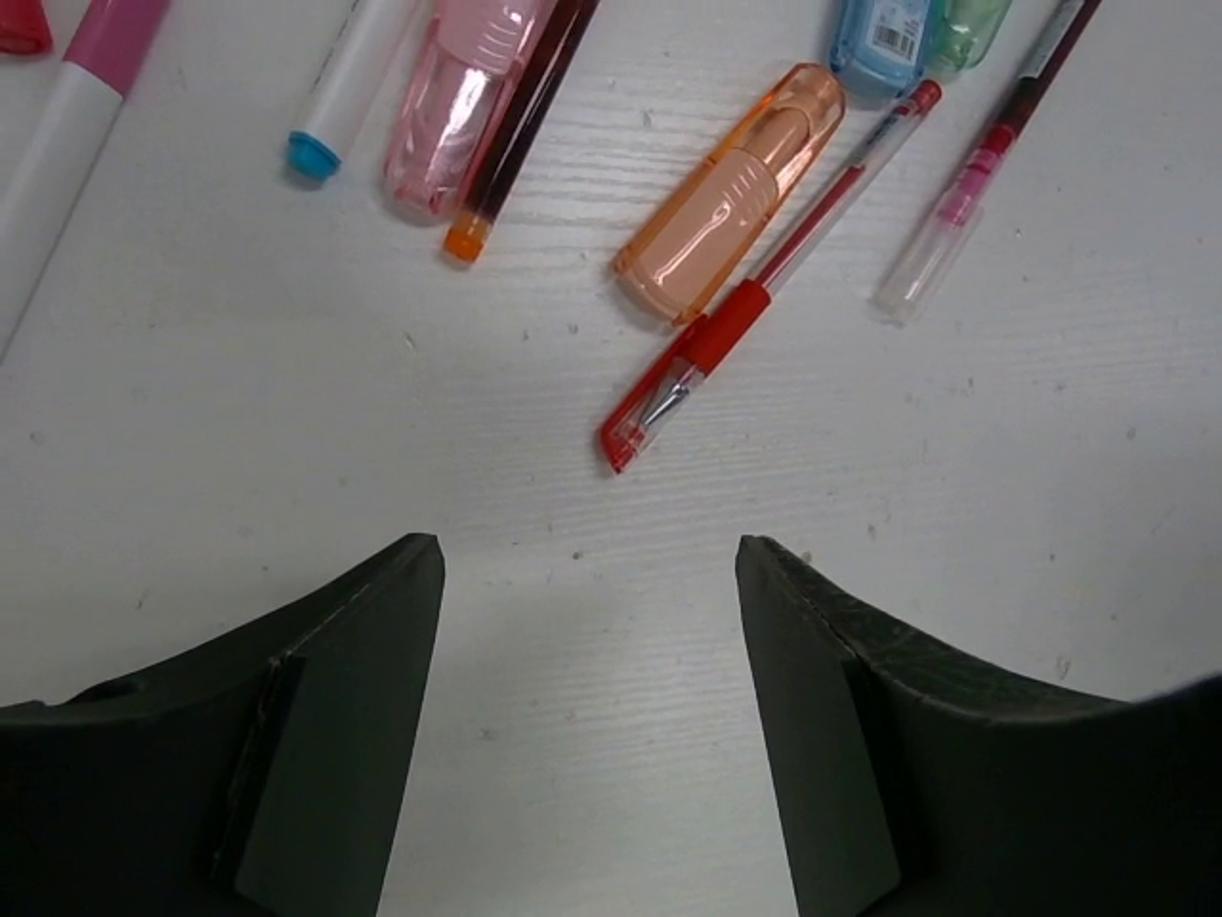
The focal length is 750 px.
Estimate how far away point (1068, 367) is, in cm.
24.6
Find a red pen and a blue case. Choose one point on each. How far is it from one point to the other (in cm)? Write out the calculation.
Red pen: at (707, 342), depth ~ 20.5 cm
Blue case: at (884, 37), depth ~ 20.6 cm
Difference in the image plane ~ 9.9 cm
Depth difference = 20.6 - 20.5 = 0.1 cm
Total distance = sqrt(difference in the image plane**2 + depth difference**2) = sqrt(9.9**2 + 0.1**2) = 9.9 cm
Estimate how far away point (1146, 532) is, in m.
0.260
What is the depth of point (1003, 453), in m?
0.242
